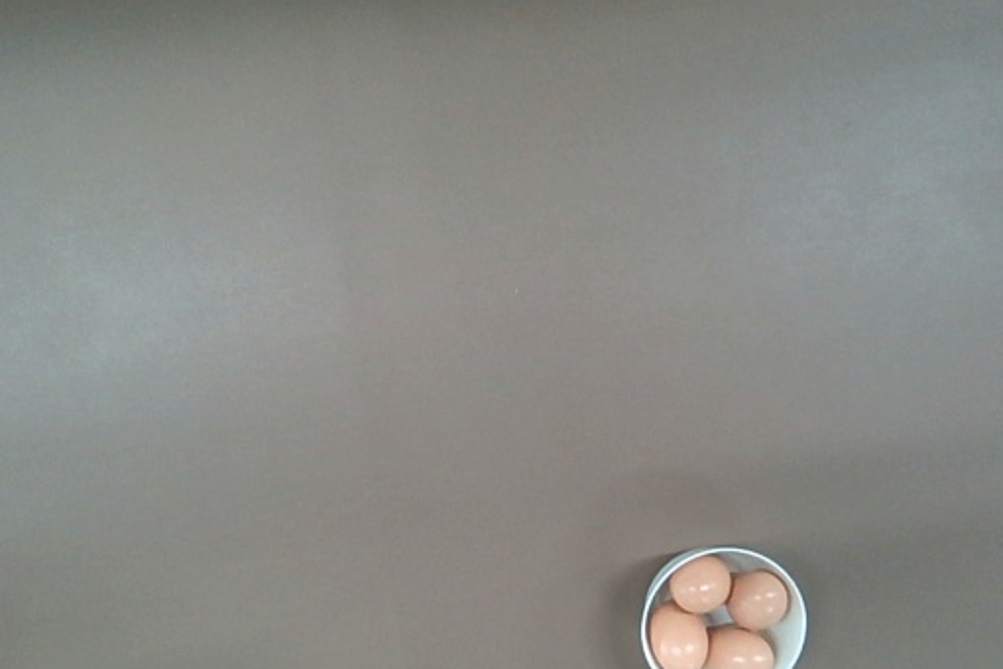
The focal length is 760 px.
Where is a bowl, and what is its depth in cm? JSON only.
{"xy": [787, 636], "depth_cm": 55.4}
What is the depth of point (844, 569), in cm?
58.2
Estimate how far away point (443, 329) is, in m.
0.560
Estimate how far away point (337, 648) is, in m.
0.592
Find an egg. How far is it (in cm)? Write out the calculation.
Position in the image: (677, 634)
Opposite edges: (649, 638), (707, 638)
Span in the image = 707 - 649 = 58 px
Actual span ≈ 4.0 cm
Distance from the camera = focal length * actual span / span in the image = 760 * 4.0 / 58 = 52.4 cm
